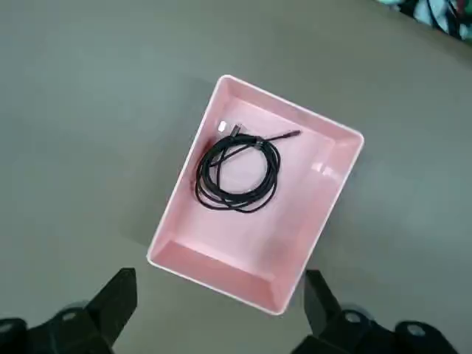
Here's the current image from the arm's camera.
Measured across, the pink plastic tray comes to 25 cm.
